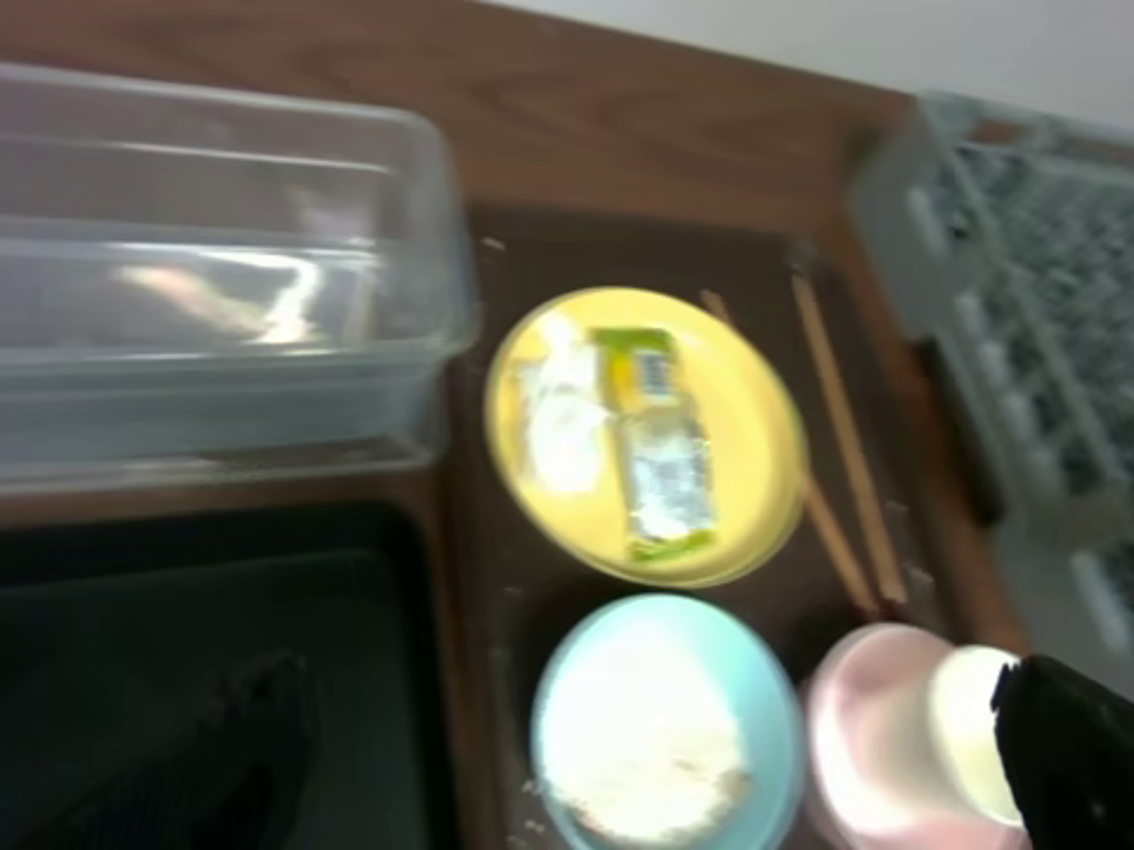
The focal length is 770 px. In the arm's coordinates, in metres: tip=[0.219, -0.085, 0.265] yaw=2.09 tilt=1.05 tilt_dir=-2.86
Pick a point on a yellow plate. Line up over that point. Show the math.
Yellow plate: at (750, 421)
Where the gripper would land: (399, 826)
Gap right in the picture ≈ 0.165 m
Gap up in the picture ≈ 0.227 m
Picture right, in the arm's axes = (cos(yaw), sin(yaw)) = (cos(2.09), sin(2.09)) = (-0.496, 0.868)
Picture up, in the arm's axes = (-sin(yaw), cos(yaw)) = (-0.868, -0.496)
Move = gap right × picture right + gap up × picture up = 0.165 × (-0.496, 0.868) + 0.227 × (-0.868, -0.496) = (-0.279, 0.031) m
Target = tip + move = (0.219, -0.085) + (-0.279, 0.031) = (-0.060, -0.054) m
Distance to move = √((-0.279)² + 0.031²) = 0.281 m
Lined up already (within 0.02 m)? 0.281 ≥ 0.02, so no
